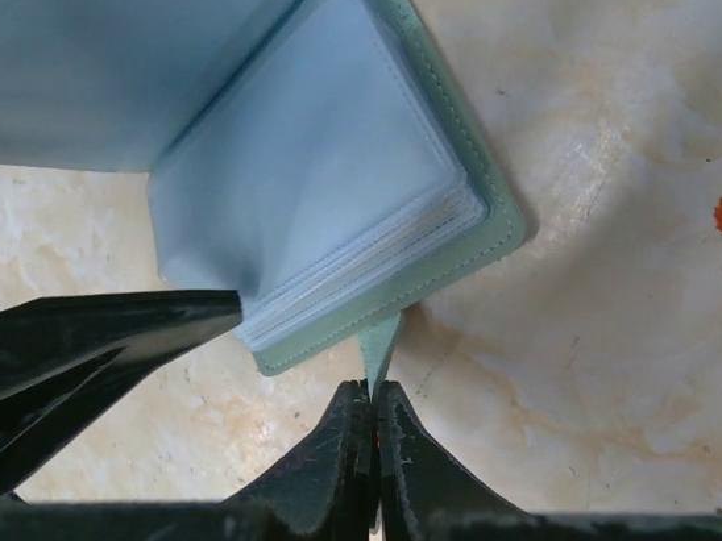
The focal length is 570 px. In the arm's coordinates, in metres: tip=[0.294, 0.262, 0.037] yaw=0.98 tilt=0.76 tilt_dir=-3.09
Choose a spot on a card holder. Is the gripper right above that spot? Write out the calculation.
Card holder: pixel (276, 99)
Where the gripper would land: (414, 365)
Gap right in the picture ≈ -0.034 m
Gap up in the picture ≈ 0.074 m
Picture right, in the arm's axes = (cos(yaw), sin(yaw)) = (cos(0.98), sin(0.98)) = (0.557, 0.830)
Picture up, in the arm's axes = (-sin(yaw), cos(yaw)) = (-0.830, 0.557)
Move = gap right * picture right + gap up * picture up = -0.034 * (0.557, 0.830) + 0.074 * (-0.830, 0.557) = (-0.080, 0.013) m
New position = tip + move = (0.294, 0.262) + (-0.080, 0.013) = (0.214, 0.275) m
Length of the move = sqrt((-0.080)^2 + 0.013^2) = 0.081 m
Lined up (within 0.02 m)? 0.081 >= 0.02, so no
